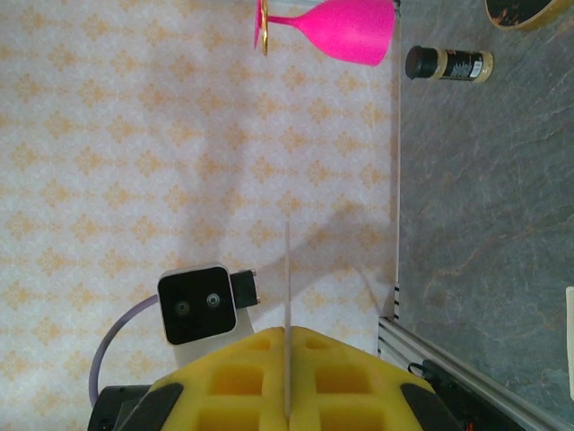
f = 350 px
the small dark bottle width, estimated	36 millimeters
the small dark bottle z-depth	440 millimeters
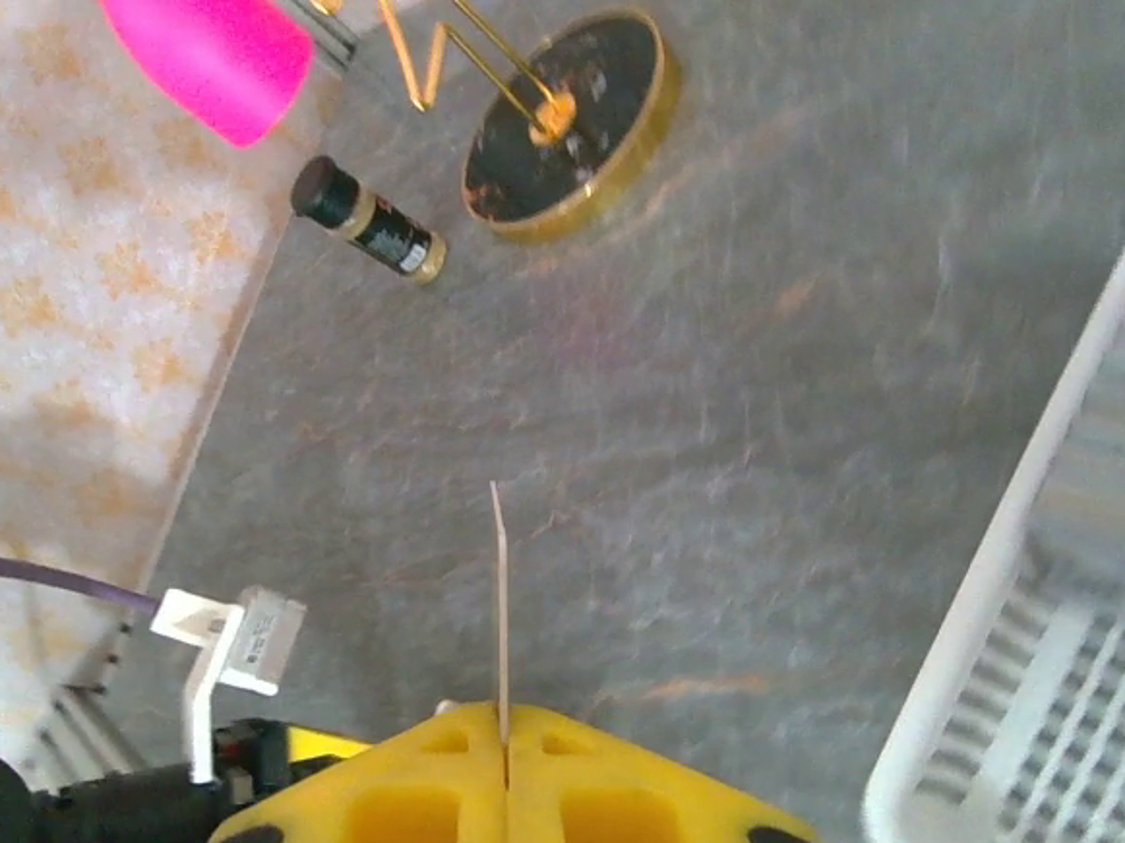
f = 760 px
the small dark-capped bottle width, estimated	35 millimeters
the small dark-capped bottle z-depth	463 millimeters
